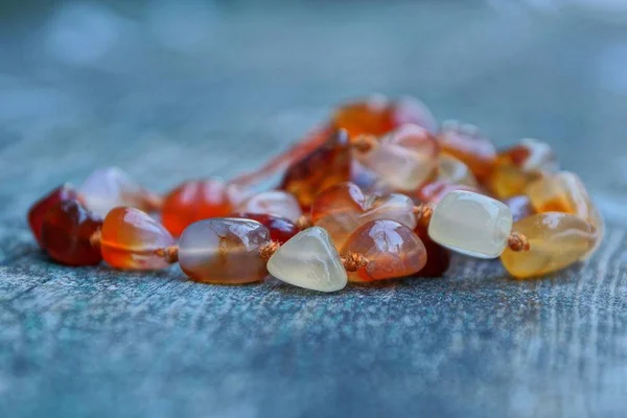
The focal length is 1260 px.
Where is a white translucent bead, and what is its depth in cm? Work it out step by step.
Position in the image: (471, 224)
Opposite edges: (432, 215), (510, 232)
Apparent size = √((510 − 432)² + (232 − 215)²) = 80 px
Actual size ≈ 1.0 cm
Distance = focal length × actual size / apparent size = 1260 × 1.0 / 80 = 15.8 cm
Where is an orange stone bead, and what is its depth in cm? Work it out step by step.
Position in the image: (386, 251)
Opposite edges: (342, 250), (425, 252)
Apparent size = √((425 − 342)² + (252 − 250)²) = 83 px
Actual size ≈ 1.1 cm
Distance = focal length × actual size / apparent size = 1260 × 1.1 / 83 = 16.7 cm
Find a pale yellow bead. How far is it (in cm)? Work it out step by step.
Position in the image: (550, 244)
Opposite edges: (503, 263), (591, 226)
Apparent size = √((591 − 503)² + (263 − 226)²) = 95 px
Actual size ≈ 1.3 cm
Distance = focal length × actual size / apparent size = 1260 × 1.3 / 95 = 17.2 cm
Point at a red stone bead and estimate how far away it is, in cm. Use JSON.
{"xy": [272, 225], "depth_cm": 16.6}
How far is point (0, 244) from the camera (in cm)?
17.9
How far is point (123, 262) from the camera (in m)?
0.167
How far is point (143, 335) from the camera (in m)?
0.144
